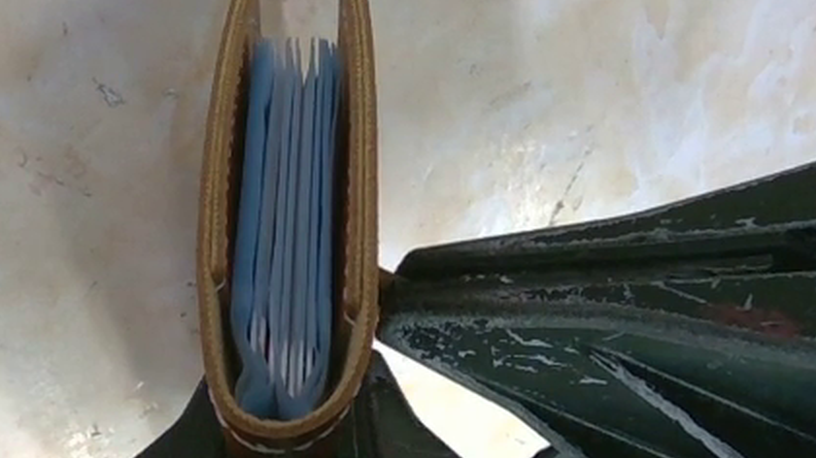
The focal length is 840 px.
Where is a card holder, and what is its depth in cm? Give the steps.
Pixel: (280, 429)
Opposite edges: (199, 307), (378, 305)
Apparent size = √((378 - 199)² + (307 - 305)²) = 179 px
Physical size ≈ 2.1 cm
Distance = focal length · physical size / apparent size = 840 · 2.1 / 179 = 9.9 cm
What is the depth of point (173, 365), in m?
0.187
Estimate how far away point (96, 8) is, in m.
0.142
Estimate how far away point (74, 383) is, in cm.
17.5
